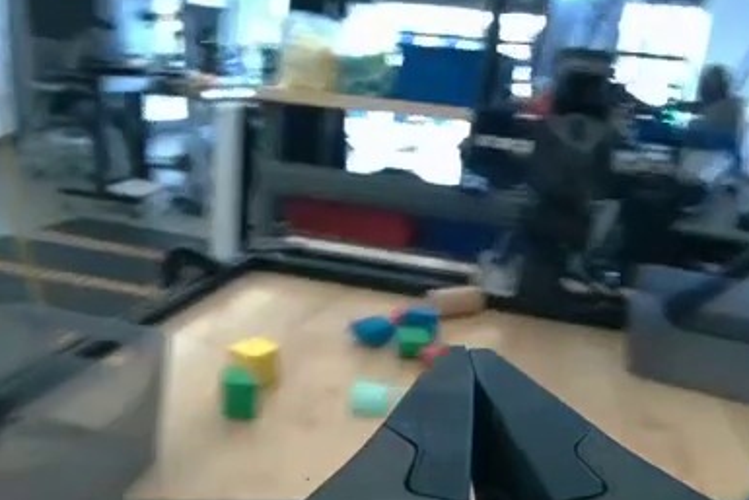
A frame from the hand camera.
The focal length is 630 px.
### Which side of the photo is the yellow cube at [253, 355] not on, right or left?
right

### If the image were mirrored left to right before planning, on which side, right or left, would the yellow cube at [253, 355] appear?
right

